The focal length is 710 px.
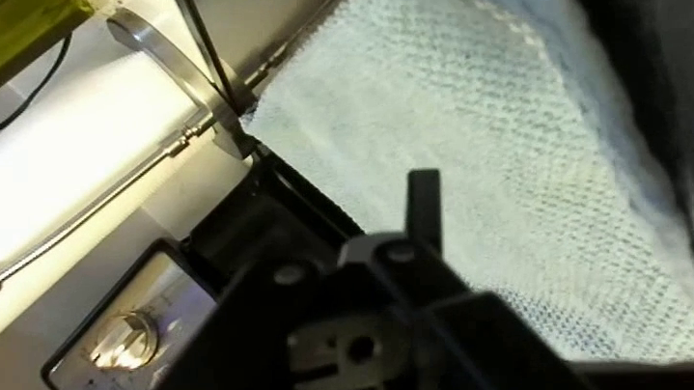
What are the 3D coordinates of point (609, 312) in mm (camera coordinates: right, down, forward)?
(101, 46, 265)

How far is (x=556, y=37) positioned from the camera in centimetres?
15.9

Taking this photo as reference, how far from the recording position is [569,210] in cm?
23.3

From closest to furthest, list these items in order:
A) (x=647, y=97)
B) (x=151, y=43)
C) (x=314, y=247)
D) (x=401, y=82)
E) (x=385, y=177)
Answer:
1. (x=647, y=97)
2. (x=401, y=82)
3. (x=385, y=177)
4. (x=151, y=43)
5. (x=314, y=247)

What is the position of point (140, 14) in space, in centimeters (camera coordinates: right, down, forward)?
(-16.7, -14.8, 60.2)

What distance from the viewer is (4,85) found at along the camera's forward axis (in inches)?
32.35

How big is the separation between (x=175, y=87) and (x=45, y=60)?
273 mm

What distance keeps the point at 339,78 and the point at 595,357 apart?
16.1cm

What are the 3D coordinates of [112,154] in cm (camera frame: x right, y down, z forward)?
(-18.9, -3.4, 61.2)

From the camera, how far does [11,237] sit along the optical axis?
592 mm

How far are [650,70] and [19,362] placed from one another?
2.445ft

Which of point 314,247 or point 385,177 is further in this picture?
point 314,247

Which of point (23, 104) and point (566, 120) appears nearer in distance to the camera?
point (566, 120)

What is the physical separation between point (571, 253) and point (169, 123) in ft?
1.432

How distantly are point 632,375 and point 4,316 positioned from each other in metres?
0.605

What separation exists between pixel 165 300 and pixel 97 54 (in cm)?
25.1

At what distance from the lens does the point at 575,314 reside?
30.3 cm

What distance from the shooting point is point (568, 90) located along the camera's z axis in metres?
0.177

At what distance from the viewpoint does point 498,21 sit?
17.4 centimetres

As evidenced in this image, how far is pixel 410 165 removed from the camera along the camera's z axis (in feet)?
1.060

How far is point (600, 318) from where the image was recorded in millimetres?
277

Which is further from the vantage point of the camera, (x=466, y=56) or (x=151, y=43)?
(x=151, y=43)

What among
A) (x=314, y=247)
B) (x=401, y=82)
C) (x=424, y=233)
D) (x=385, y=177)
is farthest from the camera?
(x=314, y=247)
